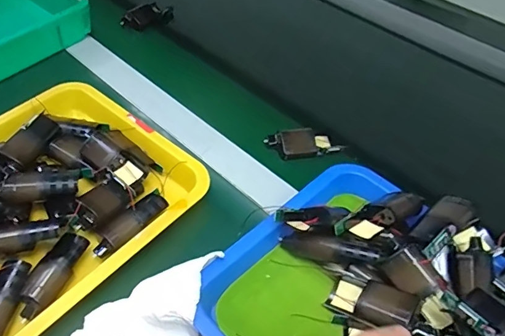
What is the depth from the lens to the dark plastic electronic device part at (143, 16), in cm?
75.2
